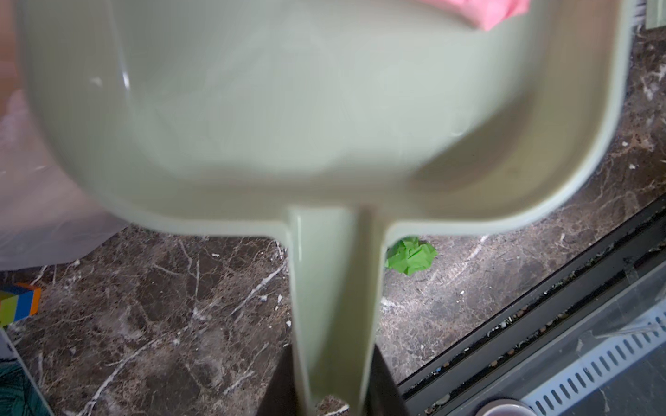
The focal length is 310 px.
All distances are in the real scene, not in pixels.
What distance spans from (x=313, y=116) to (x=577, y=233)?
1.408 feet

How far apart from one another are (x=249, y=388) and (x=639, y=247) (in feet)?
1.631

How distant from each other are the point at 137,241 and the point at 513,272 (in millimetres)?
473

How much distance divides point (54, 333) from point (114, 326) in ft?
0.270

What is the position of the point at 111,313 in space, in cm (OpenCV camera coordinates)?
(-28.8, 12.6, 41.6)

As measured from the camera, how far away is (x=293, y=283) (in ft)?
0.227

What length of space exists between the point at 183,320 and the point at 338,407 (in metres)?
0.394

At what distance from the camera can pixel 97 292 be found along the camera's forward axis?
415 millimetres

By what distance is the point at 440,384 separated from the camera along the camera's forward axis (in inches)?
15.65

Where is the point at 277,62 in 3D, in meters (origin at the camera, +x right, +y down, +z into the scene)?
(-0.012, -0.030, 0.067)

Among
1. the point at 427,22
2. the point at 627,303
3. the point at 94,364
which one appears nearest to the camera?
the point at 427,22

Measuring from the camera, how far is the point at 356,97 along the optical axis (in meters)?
0.068

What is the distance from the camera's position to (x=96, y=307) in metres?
0.417

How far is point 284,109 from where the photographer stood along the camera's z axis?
0.070 meters

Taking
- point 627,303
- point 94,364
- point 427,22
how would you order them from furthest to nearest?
point 94,364 → point 627,303 → point 427,22

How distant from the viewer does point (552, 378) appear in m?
0.387

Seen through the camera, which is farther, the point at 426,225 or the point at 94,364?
the point at 94,364

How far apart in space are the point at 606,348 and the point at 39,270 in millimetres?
713

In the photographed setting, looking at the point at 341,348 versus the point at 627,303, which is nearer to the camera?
the point at 341,348

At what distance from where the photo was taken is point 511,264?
38.4 cm

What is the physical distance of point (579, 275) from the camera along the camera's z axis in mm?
382

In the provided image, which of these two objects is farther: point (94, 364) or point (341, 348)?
point (94, 364)

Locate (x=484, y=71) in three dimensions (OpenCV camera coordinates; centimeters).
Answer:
(3.2, -2.7, 6.5)
